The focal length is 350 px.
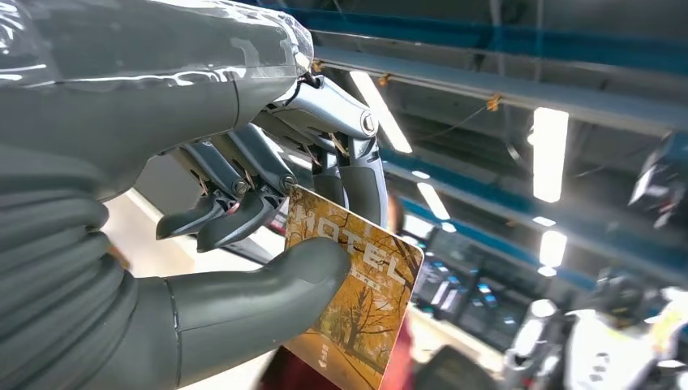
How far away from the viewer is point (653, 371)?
114.0 centimetres

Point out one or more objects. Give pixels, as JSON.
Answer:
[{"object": "orange autumn-tree room key", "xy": [357, 301]}]
